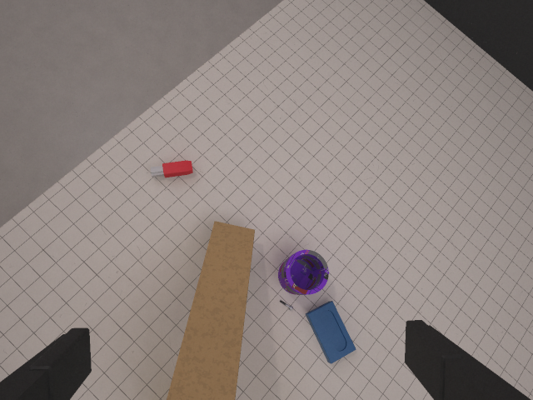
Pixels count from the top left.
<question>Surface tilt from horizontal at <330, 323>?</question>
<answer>0 deg</answer>
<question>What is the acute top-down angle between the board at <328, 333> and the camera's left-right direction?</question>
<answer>65 deg</answer>
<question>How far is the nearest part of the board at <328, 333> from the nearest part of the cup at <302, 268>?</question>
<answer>2cm</answer>
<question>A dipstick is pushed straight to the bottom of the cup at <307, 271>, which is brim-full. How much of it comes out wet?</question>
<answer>5cm</answer>
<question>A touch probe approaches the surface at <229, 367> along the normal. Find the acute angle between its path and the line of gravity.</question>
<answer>39 deg</answer>
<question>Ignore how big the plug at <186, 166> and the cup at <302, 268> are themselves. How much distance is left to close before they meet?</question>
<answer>16cm</answer>
